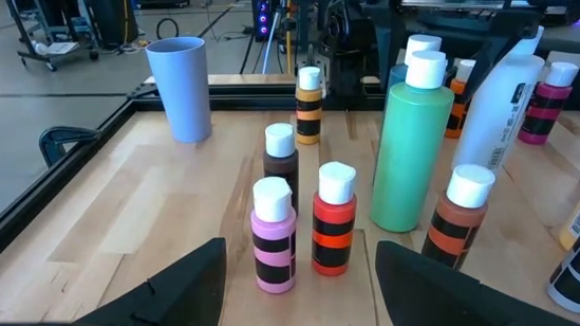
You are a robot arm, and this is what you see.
Sweeping sideways from the photo's centre, which direction gets you to the edge without ever passing the green paint bottle at (419, 100), left or right?
Answer: left
Suppose another picture is butted against this photo's right edge. Is the green paint bottle at (419, 100) nearer that shared border than the opposite edge?
Answer: yes
